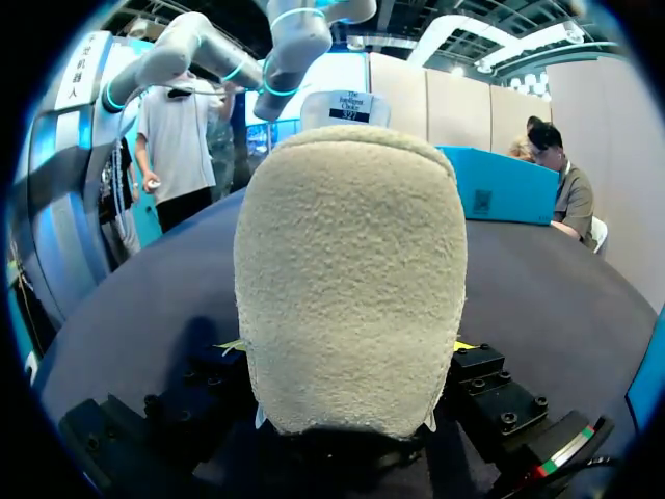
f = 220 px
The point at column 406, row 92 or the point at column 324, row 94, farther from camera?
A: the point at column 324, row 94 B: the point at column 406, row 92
B
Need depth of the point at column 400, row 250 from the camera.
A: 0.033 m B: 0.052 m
B
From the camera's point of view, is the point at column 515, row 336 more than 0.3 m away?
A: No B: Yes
A
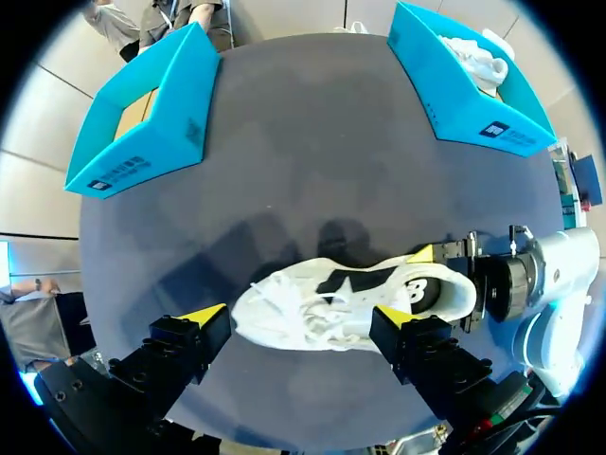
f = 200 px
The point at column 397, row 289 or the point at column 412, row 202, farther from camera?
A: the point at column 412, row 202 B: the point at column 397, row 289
A
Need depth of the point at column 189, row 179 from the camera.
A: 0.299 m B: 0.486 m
A
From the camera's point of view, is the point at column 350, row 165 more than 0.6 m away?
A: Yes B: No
B
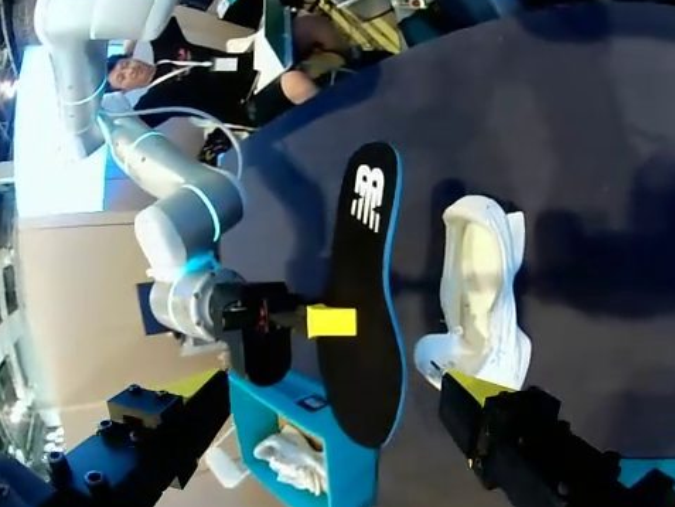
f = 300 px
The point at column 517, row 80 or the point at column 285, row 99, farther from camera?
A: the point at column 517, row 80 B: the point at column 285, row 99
B
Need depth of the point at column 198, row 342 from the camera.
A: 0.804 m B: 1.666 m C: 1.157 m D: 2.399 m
B
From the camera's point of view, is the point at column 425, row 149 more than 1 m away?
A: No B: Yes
A
